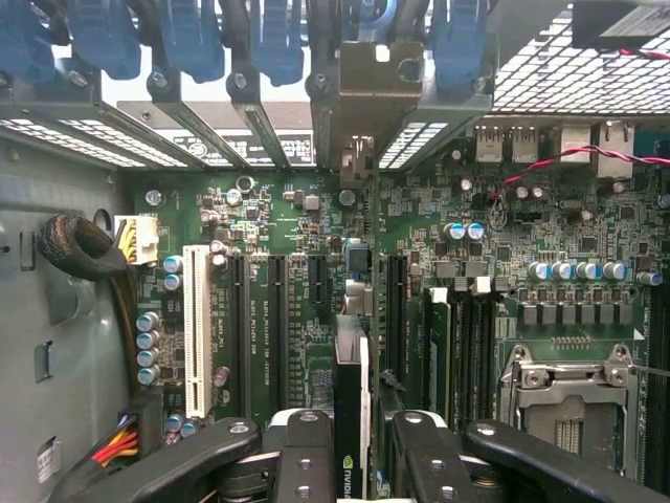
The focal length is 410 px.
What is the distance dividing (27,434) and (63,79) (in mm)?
126

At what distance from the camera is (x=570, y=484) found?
7.9cm

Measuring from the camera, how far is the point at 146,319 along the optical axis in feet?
0.69

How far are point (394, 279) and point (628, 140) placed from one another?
0.13 m

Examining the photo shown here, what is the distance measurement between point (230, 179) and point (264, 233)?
0.03 m

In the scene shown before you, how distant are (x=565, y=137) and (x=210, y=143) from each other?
6.18 inches

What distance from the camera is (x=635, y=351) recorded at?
8.73 inches

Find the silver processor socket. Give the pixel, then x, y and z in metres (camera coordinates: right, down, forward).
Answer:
[564, 387], at (0.122, 0.069, 0.216)

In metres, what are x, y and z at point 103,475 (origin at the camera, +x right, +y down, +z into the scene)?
(-0.096, 0.091, 0.169)

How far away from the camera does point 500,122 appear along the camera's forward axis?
0.617 ft

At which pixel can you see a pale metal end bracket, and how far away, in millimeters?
[366, 93], 102 millimeters

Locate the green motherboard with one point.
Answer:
(282, 231)

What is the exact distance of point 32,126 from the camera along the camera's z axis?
0.12 meters

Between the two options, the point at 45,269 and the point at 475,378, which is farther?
the point at 475,378

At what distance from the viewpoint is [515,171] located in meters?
0.21

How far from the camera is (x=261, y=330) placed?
8.51 inches

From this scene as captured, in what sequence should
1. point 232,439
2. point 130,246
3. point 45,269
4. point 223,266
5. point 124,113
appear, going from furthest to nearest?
point 223,266 > point 130,246 > point 45,269 > point 124,113 > point 232,439

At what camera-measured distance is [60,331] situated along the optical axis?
0.17 metres

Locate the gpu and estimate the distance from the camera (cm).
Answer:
(353, 371), 12.3 cm

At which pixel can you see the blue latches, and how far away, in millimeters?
[262, 43], 92 millimeters

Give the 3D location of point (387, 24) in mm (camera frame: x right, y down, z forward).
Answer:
(13, -55, 96)

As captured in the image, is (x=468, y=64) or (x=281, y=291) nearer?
(x=468, y=64)
